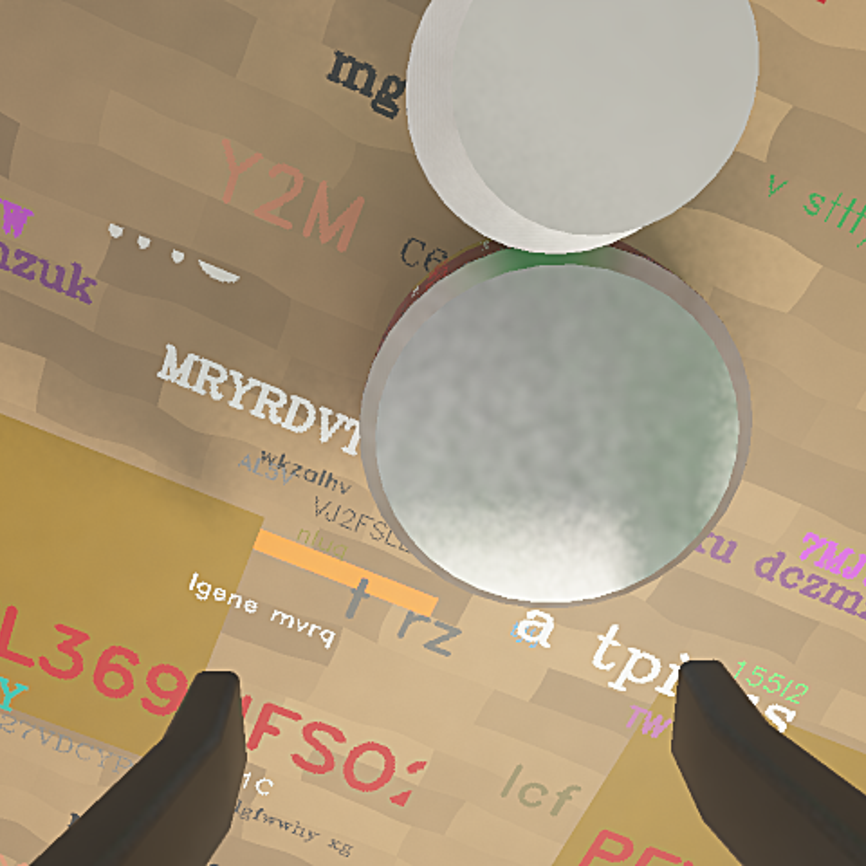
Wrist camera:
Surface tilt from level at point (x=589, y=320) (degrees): 0
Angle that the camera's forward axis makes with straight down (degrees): 20
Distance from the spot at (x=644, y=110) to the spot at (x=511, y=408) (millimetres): 100
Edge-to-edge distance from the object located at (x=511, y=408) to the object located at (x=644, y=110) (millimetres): 4
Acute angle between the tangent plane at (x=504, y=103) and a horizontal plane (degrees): 0
